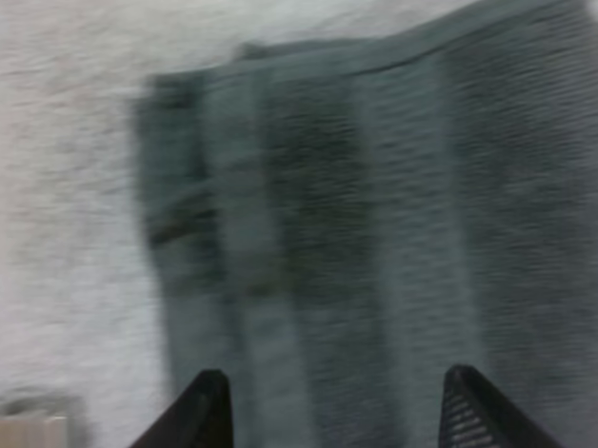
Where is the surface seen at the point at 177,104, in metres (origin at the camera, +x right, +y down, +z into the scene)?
(-0.046, -0.045, 0.221)

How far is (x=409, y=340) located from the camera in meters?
0.218

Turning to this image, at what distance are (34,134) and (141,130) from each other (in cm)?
4.1

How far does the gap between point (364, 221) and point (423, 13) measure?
0.260 feet

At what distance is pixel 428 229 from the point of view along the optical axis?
215mm

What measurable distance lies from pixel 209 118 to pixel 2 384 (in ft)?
0.448

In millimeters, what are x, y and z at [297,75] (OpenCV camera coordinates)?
(0, -54, 213)

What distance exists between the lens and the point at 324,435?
0.734 ft

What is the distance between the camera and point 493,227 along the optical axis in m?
0.215

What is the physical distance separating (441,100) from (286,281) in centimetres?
8.7

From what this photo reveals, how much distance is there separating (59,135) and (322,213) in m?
0.105

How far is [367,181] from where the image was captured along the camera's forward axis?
0.215 m

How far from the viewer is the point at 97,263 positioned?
23.2 cm

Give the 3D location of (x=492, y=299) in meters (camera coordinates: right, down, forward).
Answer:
(0.073, 0.028, 0.217)

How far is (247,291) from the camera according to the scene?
219mm

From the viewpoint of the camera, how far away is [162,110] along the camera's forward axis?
0.728 feet

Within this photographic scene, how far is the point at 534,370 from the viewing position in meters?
0.221

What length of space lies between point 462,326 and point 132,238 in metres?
0.131
